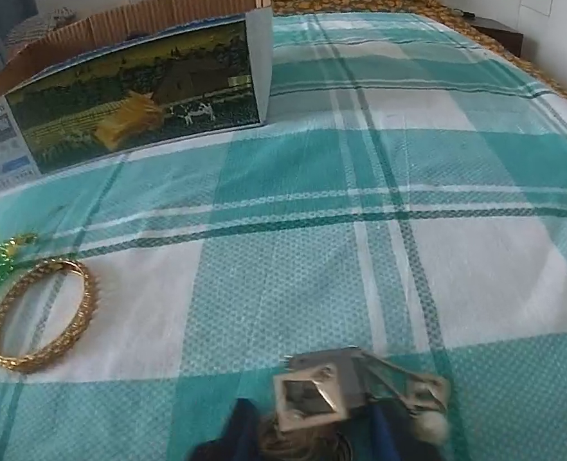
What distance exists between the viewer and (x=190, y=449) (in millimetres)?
113

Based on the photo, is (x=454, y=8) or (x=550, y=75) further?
(x=454, y=8)

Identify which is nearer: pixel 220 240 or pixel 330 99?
pixel 220 240

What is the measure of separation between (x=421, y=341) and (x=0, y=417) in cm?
18.1

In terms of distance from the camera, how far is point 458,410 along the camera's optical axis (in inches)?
4.43

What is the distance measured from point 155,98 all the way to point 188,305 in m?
0.166

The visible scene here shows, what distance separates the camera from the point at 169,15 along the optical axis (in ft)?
1.257

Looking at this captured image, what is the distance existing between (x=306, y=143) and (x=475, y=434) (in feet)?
0.652

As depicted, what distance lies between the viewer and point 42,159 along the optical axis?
0.274m

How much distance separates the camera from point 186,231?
7.89 inches

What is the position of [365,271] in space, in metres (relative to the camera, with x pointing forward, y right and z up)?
(0.165, 0.035, -0.017)

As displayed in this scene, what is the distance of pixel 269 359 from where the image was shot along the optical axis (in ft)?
0.451

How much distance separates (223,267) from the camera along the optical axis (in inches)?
6.95

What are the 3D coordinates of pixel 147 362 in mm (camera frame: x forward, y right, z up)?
(142, -54, -50)

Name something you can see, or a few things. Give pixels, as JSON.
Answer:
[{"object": "silvery necklace", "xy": [320, 406]}]

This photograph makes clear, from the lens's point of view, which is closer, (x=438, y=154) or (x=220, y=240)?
(x=220, y=240)

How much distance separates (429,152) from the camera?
0.774ft

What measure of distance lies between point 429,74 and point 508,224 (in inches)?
9.04
